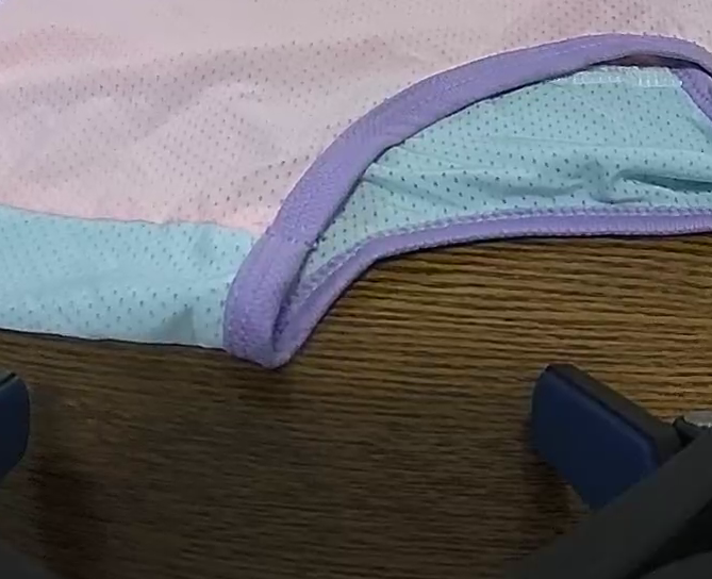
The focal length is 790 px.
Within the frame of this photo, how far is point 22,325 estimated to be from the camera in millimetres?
174

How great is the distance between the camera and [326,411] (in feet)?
0.542

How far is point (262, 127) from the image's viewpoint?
20.7 centimetres

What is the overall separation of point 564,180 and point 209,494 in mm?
112

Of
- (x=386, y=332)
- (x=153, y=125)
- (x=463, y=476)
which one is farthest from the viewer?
(x=153, y=125)

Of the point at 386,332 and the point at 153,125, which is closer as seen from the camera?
the point at 386,332

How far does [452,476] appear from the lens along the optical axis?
0.156 metres

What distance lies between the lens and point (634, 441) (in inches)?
4.24

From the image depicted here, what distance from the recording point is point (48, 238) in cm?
19.0

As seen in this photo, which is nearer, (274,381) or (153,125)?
(274,381)

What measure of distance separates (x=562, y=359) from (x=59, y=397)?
111 millimetres

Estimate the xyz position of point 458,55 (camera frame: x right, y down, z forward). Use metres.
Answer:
(0.030, -0.067, 0.224)

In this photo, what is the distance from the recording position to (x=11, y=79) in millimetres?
225

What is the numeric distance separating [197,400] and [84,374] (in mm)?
27

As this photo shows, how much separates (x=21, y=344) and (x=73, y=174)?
0.052 meters

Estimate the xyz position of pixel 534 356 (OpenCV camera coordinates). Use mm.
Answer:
(39, 15, 171)

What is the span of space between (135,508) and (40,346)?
0.155 ft

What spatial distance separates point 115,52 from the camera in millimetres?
230

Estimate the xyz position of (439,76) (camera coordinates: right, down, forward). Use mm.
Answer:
(23, -58, 214)

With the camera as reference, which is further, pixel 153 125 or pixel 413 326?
pixel 153 125

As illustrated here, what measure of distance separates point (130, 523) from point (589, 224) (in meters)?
0.124

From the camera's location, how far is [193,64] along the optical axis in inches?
8.75

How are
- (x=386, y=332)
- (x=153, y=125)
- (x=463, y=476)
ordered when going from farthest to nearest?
(x=153, y=125) → (x=386, y=332) → (x=463, y=476)
